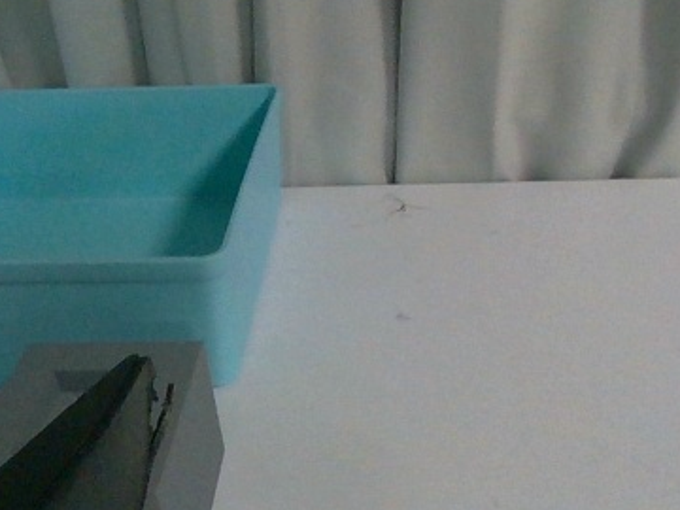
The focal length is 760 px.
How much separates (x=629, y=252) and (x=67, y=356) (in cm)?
39.8

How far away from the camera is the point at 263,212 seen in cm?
53.6

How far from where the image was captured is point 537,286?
20.97 inches

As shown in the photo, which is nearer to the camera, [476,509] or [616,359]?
[476,509]

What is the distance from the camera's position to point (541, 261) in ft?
1.826

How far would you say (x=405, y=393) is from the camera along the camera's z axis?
0.459m

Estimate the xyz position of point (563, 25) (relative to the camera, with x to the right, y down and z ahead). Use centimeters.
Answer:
(17.3, -17.7, 56.1)

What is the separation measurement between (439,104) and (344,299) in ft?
0.608

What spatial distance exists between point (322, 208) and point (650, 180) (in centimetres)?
28.7

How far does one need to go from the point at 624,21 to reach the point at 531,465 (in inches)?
13.58

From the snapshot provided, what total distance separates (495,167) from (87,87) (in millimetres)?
342

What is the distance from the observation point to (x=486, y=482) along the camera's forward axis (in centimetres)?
40.6

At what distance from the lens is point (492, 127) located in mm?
614

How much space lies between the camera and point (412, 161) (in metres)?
0.638

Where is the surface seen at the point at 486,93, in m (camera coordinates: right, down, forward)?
(0.118, -0.130, 0.592)

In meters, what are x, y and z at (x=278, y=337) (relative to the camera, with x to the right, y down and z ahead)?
(-0.040, 0.053, 0.503)

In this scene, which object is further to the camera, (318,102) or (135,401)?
(318,102)

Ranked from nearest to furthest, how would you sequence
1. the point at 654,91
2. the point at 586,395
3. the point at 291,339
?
1. the point at 586,395
2. the point at 291,339
3. the point at 654,91

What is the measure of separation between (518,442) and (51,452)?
14.83 inches

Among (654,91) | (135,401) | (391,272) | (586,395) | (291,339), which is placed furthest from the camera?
(654,91)

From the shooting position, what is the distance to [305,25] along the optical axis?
1.852 ft

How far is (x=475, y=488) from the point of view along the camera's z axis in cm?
40.3

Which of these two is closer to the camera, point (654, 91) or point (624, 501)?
point (624, 501)
